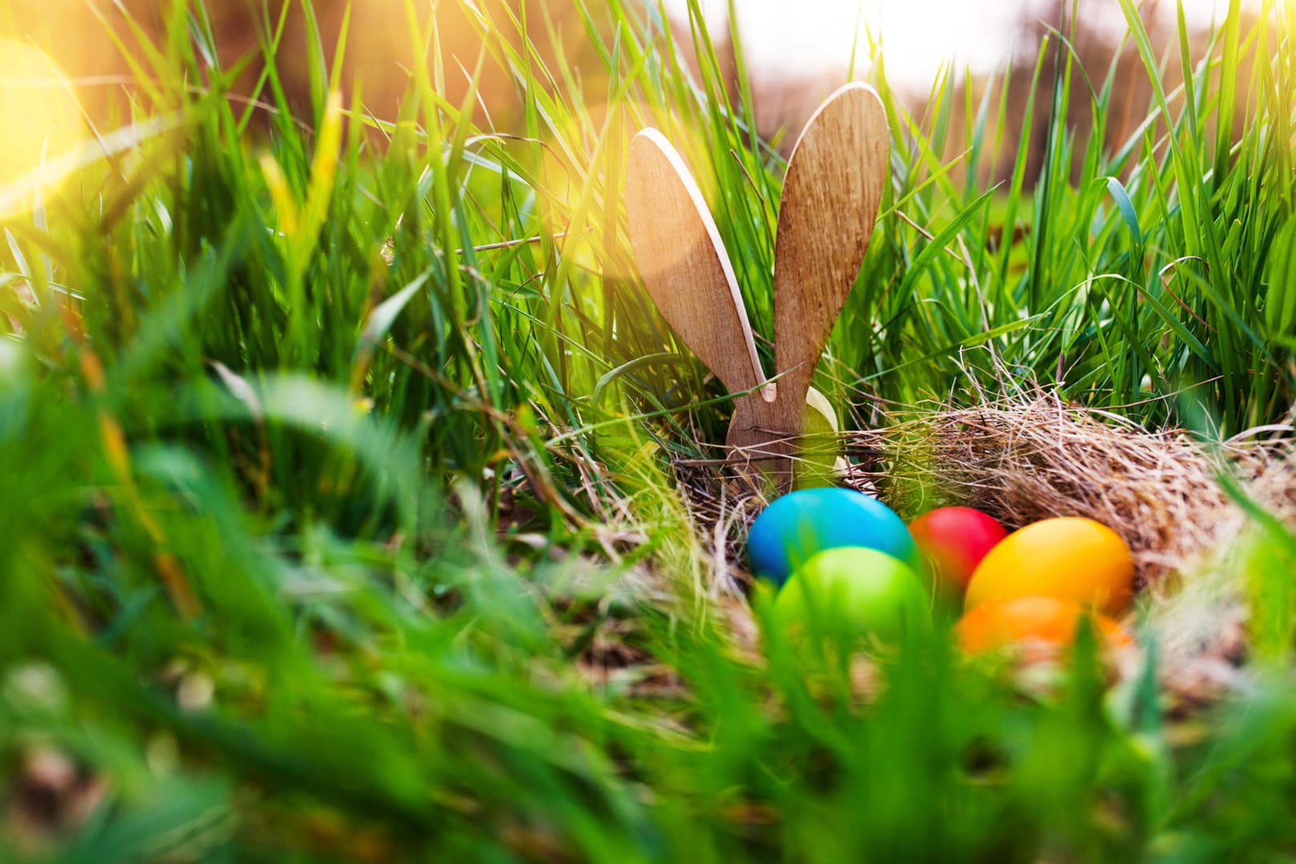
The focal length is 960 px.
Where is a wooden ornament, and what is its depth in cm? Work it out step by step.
Pixel: (801, 267)
Edges: (731, 462), (840, 88)
Size in pixels = √((840 - 731)² + (462 - 88)²) = 390 px
Real size ≈ 14.8 cm
Depth = focal length × real size / size in pixels = 960 × 14.8 / 390 = 36.4 cm
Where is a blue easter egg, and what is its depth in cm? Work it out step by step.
Pixel: (823, 530)
Edges: (746, 538), (903, 522)
Size in pixels = √((903 - 746)² + (538 - 522)²) = 158 px
Real size ≈ 5.6 cm
Depth = focal length × real size / size in pixels = 960 × 5.6 / 158 = 34.0 cm
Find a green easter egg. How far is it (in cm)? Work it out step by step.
Pixel: (854, 596)
Edges: (779, 592), (927, 598)
Size in pixels = √((927 - 779)² + (598 - 592)²) = 148 px
Real size ≈ 4.4 cm
Depth = focal length × real size / size in pixels = 960 × 4.4 / 148 = 28.5 cm
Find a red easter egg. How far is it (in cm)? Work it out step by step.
Pixel: (954, 543)
Edges: (927, 565), (988, 516)
Size in pixels = √((988 - 927)² + (565 - 516)²) = 78 px
Real size ≈ 2.9 cm
Depth = focal length × real size / size in pixels = 960 × 2.9 / 78 = 35.7 cm
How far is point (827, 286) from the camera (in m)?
0.37
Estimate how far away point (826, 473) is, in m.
0.40
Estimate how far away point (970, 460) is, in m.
0.40
